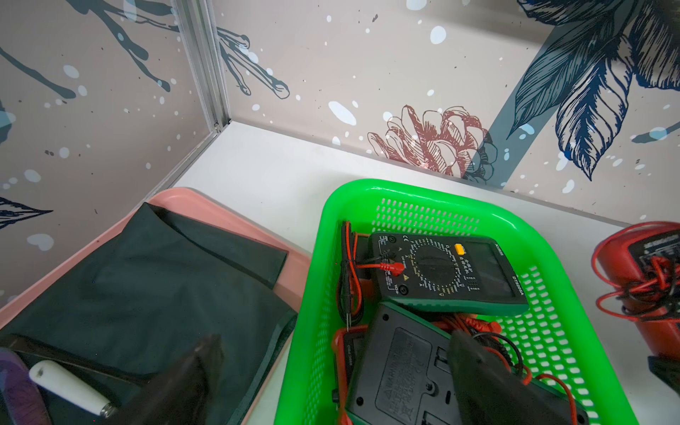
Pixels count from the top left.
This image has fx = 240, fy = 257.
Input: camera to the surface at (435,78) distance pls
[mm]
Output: 415 mm from the camera.
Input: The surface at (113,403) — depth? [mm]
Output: It's 214 mm away.
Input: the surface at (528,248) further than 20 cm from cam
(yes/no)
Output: yes
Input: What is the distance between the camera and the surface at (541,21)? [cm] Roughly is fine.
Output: Close to 34 cm.
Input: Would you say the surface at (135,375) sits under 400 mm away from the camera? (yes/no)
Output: yes
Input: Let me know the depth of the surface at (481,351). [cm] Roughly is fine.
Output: Roughly 8 cm.
